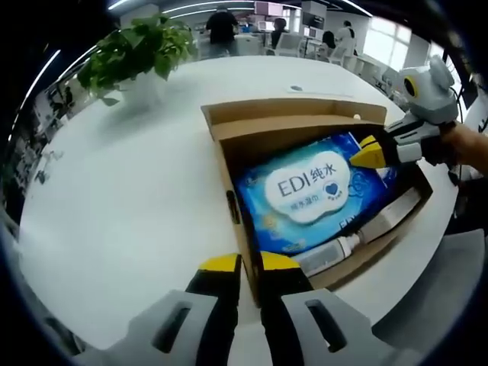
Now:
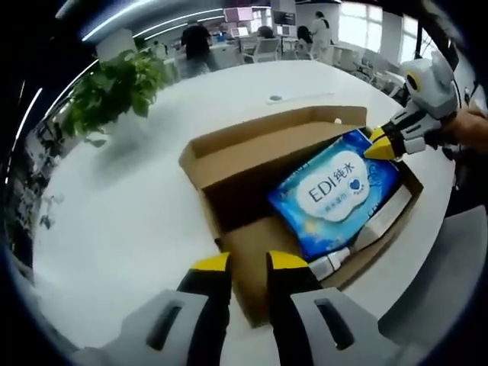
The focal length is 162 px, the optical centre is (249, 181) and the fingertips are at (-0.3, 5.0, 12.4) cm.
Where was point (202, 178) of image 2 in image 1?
[220, 133]
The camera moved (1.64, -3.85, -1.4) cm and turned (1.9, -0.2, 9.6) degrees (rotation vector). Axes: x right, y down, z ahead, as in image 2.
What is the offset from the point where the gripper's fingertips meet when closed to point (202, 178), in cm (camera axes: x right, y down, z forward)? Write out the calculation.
In image 1: (220, 133)
Lens distortion: small
Corrected for the turn = (220, 133) rotated by (-1.9, 0.2, -9.6) degrees = (214, 144)
Disparity in y = 144 - 178 = -34 px
Pixels from centre = 144 - 181 = -37 px
Depth = (focal length * move down - pixels from centre * move ahead) / disparity = (162 * (-3.85) - (-37) * (-1.4)) / (-34) = (-623.7 - 51.8) / (-34) = -675.5 / (-34) = 19.9 cm
Right of the camera ~ -6.0 cm
Down from the camera ~ -0.5 cm
Offset = (right, down, depth) - fingertips = (-6.0, -0.5, 19.9) - (-0.3, 5.0, 12.4) = (-5.7, -5.5, 7.5) cm
Between the fingers? no
